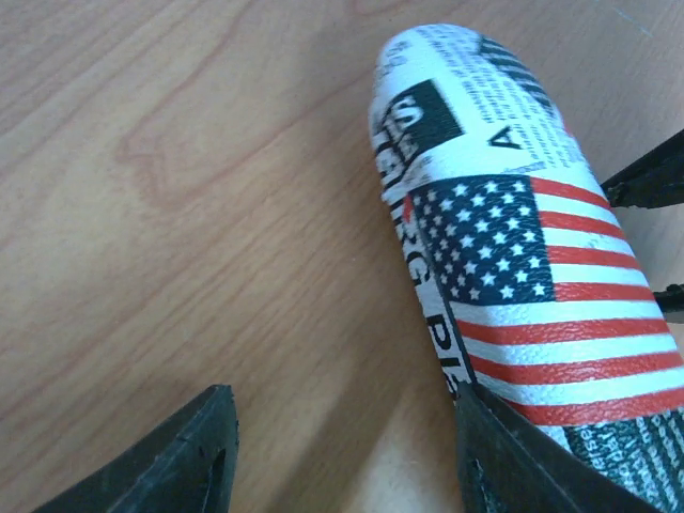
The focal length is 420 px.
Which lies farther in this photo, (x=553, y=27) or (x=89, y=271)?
(x=553, y=27)

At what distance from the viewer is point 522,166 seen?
0.092 m

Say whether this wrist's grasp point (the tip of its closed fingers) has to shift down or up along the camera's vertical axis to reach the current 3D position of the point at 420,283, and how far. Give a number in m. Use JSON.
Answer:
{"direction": "up", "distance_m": 0.028}

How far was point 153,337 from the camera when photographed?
98 millimetres

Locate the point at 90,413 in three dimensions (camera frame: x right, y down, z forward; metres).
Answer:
(-0.054, 0.034, 0.090)

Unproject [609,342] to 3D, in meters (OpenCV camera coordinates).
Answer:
(0.056, 0.018, 0.086)

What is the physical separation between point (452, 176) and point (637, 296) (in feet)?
0.163

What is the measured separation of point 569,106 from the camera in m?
0.158

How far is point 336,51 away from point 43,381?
0.120 m

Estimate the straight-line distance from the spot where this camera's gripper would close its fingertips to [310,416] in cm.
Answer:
1.3

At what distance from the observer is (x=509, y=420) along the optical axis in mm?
71

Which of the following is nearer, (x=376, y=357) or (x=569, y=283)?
(x=569, y=283)

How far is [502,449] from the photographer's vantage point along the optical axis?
0.068 m

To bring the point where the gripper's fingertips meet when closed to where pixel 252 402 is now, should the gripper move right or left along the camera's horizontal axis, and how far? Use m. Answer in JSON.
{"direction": "left", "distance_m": 0.022}

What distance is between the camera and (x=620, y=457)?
8.0 cm

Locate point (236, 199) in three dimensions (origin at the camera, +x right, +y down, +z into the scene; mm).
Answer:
(-27, -16, 112)

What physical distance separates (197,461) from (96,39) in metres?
0.110

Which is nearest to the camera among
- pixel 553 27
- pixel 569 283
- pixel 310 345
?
pixel 569 283

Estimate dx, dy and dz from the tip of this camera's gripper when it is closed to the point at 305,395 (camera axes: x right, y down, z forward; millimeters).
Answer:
(-10, 0, 9)

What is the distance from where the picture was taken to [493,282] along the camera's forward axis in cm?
8.7

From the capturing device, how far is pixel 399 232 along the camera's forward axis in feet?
0.361

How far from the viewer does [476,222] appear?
0.296ft

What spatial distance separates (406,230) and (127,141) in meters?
0.075

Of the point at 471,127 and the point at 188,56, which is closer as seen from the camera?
the point at 471,127

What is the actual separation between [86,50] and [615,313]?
0.473 ft

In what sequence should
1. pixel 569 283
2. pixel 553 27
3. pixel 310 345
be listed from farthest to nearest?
pixel 553 27 > pixel 310 345 > pixel 569 283

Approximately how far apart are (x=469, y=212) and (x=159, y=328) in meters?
0.076
